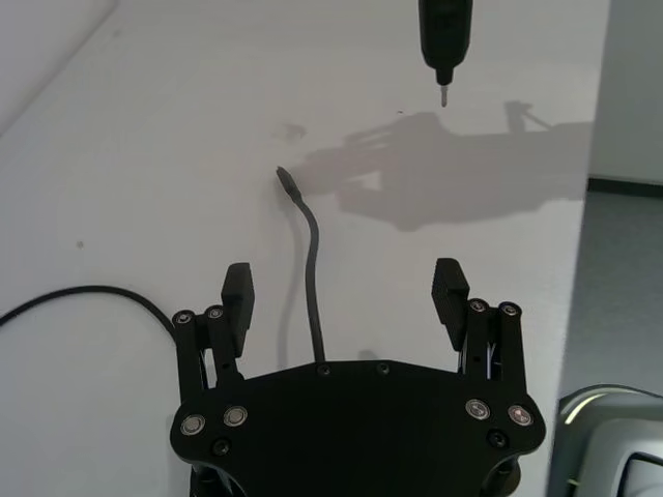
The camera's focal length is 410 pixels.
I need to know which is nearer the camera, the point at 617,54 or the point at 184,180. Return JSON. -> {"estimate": "point at 184,180"}
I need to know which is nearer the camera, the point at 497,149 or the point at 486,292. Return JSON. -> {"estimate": "point at 486,292"}
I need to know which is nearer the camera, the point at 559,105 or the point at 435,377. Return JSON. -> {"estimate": "point at 435,377"}
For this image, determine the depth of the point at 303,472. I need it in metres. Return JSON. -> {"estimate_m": 0.09}
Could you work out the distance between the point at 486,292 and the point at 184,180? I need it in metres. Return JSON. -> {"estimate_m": 0.23}
